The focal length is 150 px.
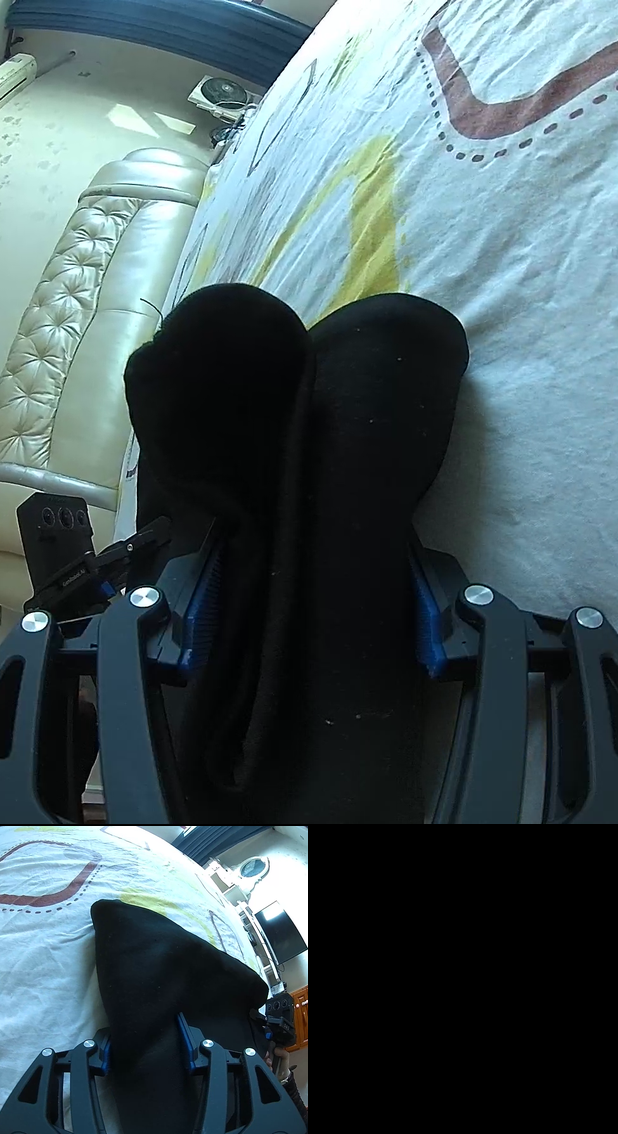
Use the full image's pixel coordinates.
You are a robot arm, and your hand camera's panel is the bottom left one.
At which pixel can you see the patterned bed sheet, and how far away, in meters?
(31, 973), 0.079 meters

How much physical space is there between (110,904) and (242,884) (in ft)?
9.126

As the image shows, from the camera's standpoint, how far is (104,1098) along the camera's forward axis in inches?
3.09

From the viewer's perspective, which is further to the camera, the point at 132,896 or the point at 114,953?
the point at 132,896

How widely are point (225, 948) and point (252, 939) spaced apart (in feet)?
5.461

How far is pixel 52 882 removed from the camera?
0.113m

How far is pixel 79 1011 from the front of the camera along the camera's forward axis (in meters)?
0.094

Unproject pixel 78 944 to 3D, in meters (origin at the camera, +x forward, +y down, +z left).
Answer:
(0.112, -0.031, 0.065)

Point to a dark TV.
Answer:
(282, 932)

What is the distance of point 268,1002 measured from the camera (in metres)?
0.263

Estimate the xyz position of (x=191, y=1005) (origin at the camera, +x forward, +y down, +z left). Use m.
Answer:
(0.120, 0.021, -0.032)

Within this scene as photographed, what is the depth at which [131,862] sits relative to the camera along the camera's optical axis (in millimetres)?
259

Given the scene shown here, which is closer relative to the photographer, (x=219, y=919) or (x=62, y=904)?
(x=62, y=904)

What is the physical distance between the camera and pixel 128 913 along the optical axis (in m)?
0.104

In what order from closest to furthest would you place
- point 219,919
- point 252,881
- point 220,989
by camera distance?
point 220,989
point 219,919
point 252,881

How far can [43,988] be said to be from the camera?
0.271 ft

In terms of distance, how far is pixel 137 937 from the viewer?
98 millimetres

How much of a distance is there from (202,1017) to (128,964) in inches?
3.36

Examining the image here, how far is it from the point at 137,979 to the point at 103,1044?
44 millimetres
